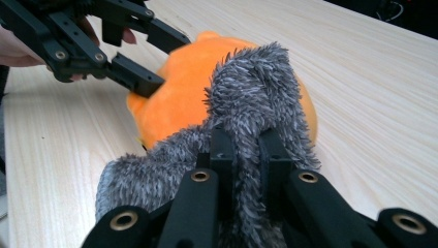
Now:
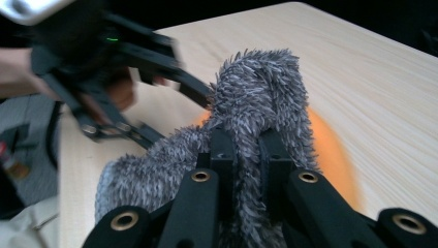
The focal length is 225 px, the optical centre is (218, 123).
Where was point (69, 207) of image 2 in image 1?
[18, 192]
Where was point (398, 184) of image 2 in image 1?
[367, 136]
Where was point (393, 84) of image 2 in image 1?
[356, 49]
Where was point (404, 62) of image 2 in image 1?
[365, 30]
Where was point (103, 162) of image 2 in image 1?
[59, 142]
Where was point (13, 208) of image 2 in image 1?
out of view
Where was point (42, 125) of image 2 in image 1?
out of view
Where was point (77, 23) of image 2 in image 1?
out of view
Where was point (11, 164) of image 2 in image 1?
out of view
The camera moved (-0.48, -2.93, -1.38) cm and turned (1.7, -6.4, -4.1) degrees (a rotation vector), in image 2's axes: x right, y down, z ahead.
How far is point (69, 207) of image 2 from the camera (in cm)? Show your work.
In image 1: (18, 192)
Lens distortion: small
Without the rotation = (18, 192) rotated by (-1.7, 6.4, 4.1) degrees = (54, 180)
Disparity in y = 180 - 207 = -27 px
Pixels from centre = 180 - 123 = 57 px
Depth = (focal length * move down - pixels from centre * move ahead) / disparity = (225 * (-2.93) - 57 * (-1.38)) / (-27) = (-659.25 - (-78.66)) / (-27) = -580.59 / (-27) = 21.5 cm
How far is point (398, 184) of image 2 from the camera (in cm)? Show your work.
In image 1: (367, 136)
Lens distortion: small
Without the rotation = (367, 136) rotated by (-1.7, 6.4, 4.1) degrees = (405, 157)
Disparity in y = 157 - 184 = -27 px
Pixels from centre = 157 - 123 = 34 px
Depth = (focal length * move down - pixels from centre * move ahead) / disparity = (225 * (-2.93) - 34 * (-1.38)) / (-27) = (-659.25 - (-46.92)) / (-27) = -612.33 / (-27) = 22.7 cm
